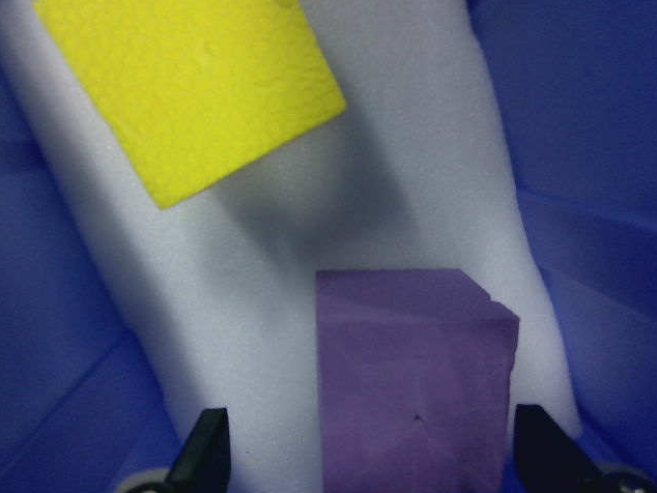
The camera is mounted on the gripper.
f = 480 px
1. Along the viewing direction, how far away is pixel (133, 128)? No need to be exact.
12 cm, roughly.
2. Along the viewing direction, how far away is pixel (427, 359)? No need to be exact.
14 cm, roughly.
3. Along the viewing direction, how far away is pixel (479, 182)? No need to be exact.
19 cm, roughly.
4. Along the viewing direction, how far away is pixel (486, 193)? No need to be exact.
19 cm, roughly.
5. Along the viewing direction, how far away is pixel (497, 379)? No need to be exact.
15 cm, roughly.
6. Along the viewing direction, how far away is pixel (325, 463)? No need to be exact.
15 cm, roughly.
